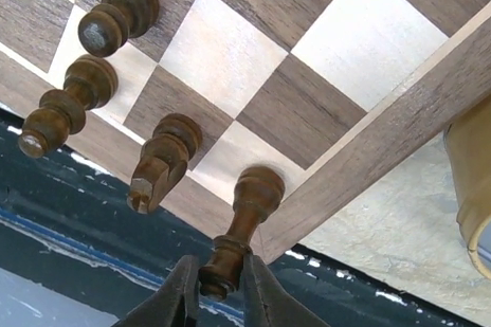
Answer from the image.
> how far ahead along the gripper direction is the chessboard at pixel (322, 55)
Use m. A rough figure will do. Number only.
0.04
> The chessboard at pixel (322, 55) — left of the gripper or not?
No.
